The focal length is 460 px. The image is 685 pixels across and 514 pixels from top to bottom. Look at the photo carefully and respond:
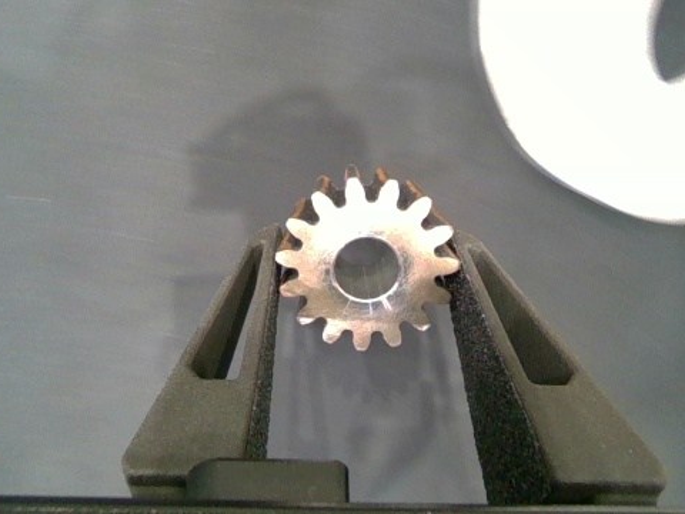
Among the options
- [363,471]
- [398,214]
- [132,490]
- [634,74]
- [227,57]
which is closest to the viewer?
[132,490]

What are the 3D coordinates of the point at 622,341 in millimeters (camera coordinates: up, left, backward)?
(-37, -123, -208)

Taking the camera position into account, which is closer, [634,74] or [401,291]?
[401,291]

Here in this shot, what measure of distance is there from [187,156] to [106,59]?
0.041 meters

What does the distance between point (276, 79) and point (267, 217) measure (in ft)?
0.161

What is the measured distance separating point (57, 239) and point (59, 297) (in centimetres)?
2.2

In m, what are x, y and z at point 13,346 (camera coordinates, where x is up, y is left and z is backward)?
(-0.034, 0.124, -0.169)

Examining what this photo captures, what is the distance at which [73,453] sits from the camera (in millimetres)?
182

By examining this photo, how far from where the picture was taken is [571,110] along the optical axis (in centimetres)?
17.7

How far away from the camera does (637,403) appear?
0.217 metres

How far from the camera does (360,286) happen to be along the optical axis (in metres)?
0.112

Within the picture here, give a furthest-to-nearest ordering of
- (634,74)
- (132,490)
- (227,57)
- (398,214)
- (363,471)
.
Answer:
(363,471) > (634,74) > (227,57) > (398,214) > (132,490)

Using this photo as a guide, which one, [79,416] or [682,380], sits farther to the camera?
[682,380]

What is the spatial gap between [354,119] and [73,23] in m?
0.099

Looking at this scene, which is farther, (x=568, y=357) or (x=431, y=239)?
(x=431, y=239)

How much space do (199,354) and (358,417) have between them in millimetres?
133

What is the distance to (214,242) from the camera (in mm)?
171

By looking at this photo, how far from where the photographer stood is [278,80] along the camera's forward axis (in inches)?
6.36

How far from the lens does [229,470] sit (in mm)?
60

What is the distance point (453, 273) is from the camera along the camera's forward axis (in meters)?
0.109

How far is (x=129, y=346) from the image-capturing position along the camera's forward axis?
17.5 cm

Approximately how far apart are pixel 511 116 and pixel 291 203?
88 millimetres

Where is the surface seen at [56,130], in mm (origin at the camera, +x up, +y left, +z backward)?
(44, 98, -154)
